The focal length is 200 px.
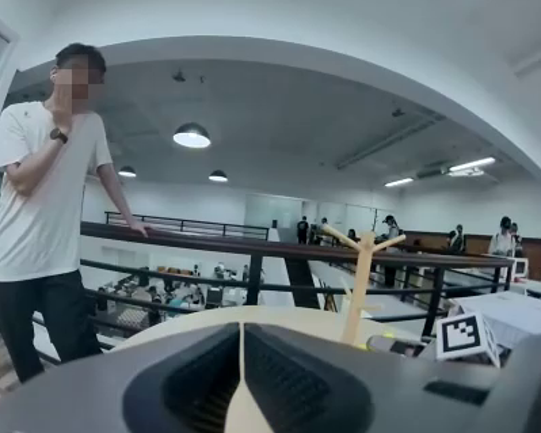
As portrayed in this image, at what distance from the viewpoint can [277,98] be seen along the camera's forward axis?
3532 mm

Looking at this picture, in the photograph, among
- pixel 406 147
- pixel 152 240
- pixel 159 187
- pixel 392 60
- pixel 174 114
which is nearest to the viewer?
pixel 152 240

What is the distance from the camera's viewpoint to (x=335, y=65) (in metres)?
1.152

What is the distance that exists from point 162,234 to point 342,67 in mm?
1486

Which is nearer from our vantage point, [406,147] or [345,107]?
[345,107]

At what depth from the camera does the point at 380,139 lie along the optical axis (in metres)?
4.755

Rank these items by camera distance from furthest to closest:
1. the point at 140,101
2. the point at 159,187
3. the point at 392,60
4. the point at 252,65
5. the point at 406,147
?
the point at 159,187 > the point at 406,147 > the point at 140,101 > the point at 252,65 > the point at 392,60

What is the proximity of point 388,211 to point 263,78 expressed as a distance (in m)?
6.129

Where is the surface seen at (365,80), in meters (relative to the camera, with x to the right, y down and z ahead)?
(0.678, -0.938, 1.245)

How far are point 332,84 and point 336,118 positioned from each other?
1.137 m

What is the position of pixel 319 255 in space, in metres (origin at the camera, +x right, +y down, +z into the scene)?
(0.252, 0.200, 1.035)

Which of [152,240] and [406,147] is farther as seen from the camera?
[406,147]

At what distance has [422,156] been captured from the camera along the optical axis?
504.2cm

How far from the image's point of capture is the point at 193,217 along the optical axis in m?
6.182

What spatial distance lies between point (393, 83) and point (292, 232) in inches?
231.71

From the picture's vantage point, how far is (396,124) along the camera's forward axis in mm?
3921

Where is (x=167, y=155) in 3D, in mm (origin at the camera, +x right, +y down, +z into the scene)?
(-3135, -1922, 5696)

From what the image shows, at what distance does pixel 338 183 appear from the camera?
668.8cm

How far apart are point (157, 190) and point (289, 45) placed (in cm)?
608.3

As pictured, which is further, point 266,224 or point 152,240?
point 266,224

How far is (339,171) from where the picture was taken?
21.837ft

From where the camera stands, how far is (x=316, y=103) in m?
3.642

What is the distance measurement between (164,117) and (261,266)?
4.643 meters
